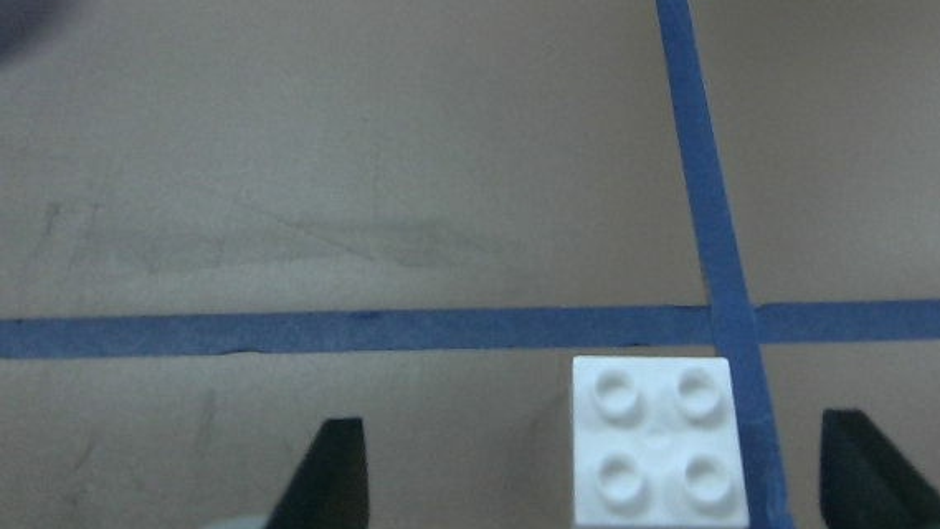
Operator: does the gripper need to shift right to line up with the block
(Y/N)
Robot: Y.
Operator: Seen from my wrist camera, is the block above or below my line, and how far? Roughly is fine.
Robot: Down by 1 mm.
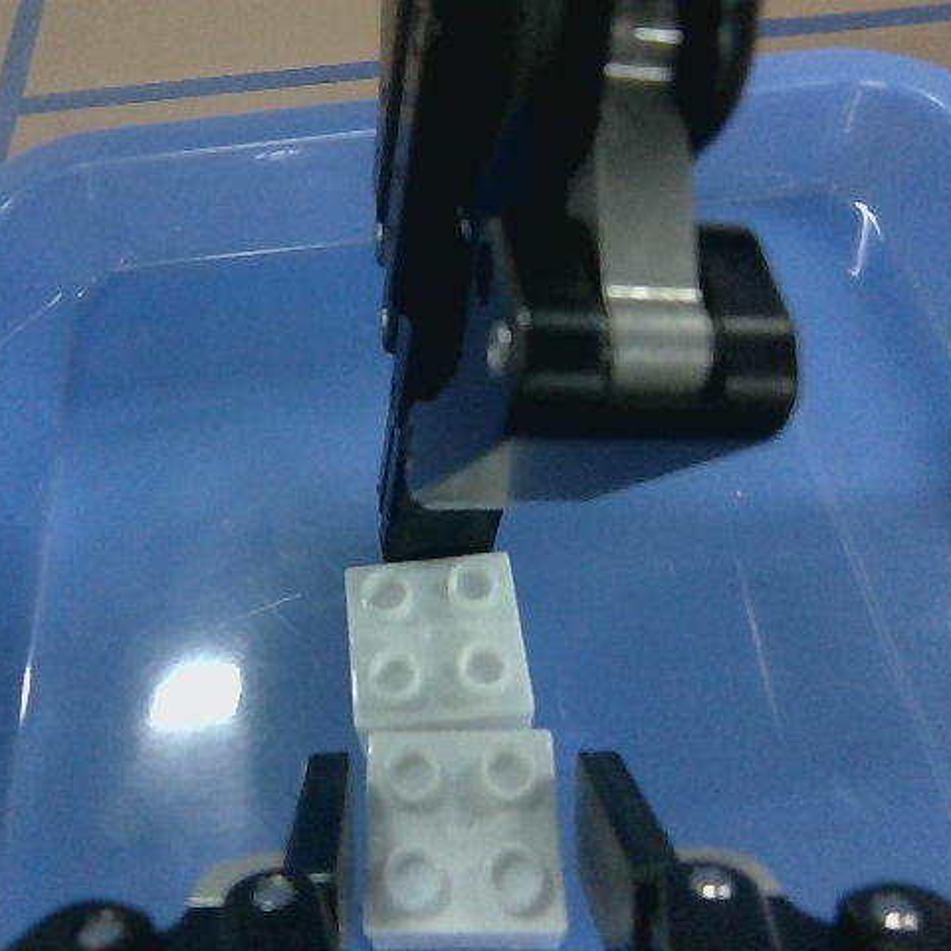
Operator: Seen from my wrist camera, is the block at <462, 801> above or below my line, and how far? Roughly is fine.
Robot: Up by 5 mm.
